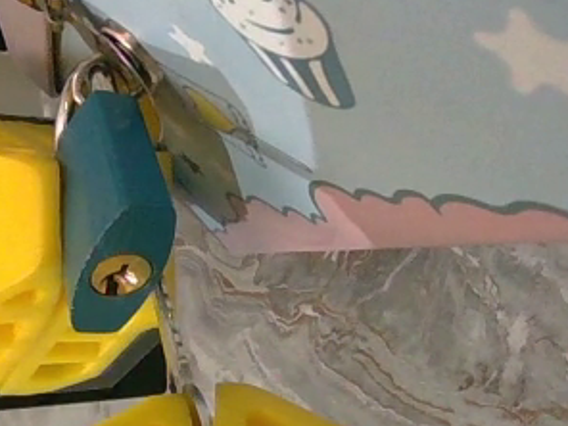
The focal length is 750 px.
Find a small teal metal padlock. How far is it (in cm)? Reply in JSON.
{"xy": [119, 219], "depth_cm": 9.2}
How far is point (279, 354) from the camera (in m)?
0.27
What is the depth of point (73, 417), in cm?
41.8
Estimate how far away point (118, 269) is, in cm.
10.0
